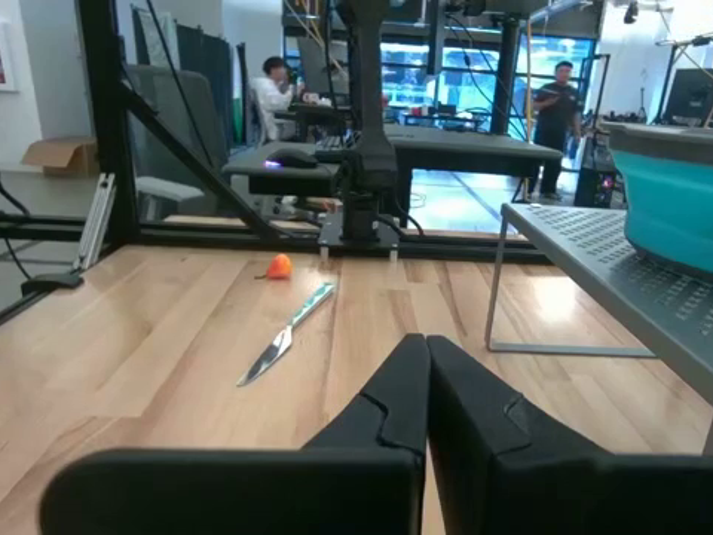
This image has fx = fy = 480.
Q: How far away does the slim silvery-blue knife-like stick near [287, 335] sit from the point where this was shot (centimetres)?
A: Around 51.2 cm.
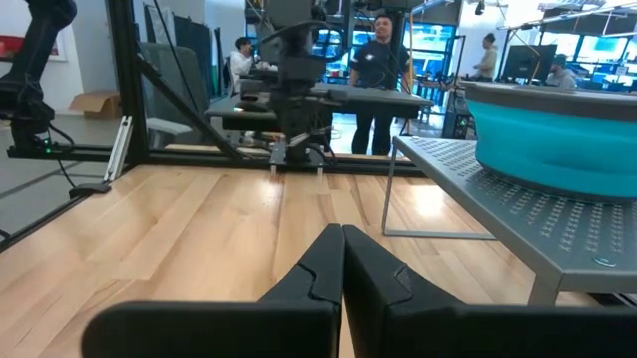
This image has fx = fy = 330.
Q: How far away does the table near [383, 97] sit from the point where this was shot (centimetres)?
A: Around 113.4 cm.
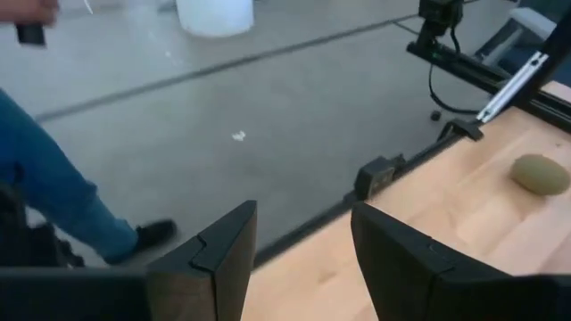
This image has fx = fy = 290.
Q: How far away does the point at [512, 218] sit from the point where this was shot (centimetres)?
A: Around 40.8 cm.
